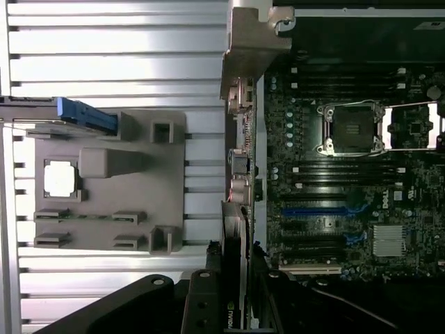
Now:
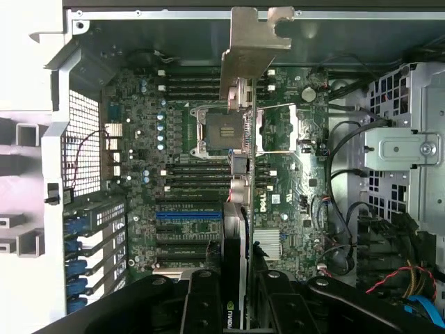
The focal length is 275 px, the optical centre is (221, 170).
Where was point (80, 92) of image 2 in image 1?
hidden
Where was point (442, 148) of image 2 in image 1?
out of view
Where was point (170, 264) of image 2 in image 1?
[293, 260]
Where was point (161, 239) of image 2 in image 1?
[285, 236]
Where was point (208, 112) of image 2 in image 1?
[334, 110]
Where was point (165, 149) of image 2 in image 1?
[292, 146]
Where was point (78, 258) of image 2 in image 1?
hidden
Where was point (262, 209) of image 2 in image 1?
[384, 206]
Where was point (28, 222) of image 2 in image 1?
[148, 219]
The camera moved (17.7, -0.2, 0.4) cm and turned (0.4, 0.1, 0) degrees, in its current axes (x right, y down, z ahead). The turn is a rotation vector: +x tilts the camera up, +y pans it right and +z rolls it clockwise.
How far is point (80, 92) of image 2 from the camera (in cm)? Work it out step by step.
Same point in image 1: hidden, so can't triangulate
Estimated depth ≈ 29.5 cm
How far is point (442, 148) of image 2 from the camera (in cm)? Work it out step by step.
Same point in image 1: out of view, so can't triangulate
Estimated depth ≈ 30.6 cm
